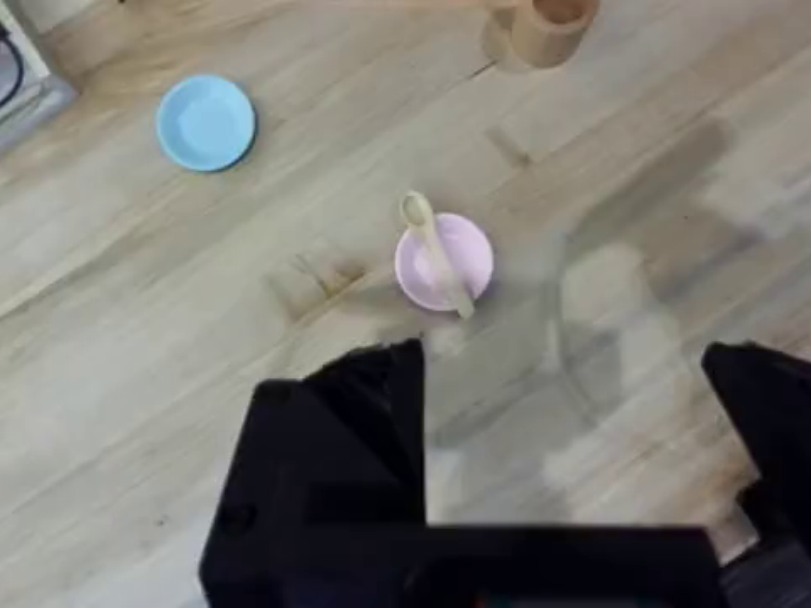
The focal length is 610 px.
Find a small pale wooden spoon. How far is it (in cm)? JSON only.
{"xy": [418, 211], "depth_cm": 50.4}
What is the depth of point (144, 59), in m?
0.512
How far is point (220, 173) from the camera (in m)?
0.508
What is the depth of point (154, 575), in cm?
48.8
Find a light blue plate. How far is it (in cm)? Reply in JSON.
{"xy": [206, 120], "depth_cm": 50.5}
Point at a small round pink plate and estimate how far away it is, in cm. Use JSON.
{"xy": [467, 244], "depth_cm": 49.9}
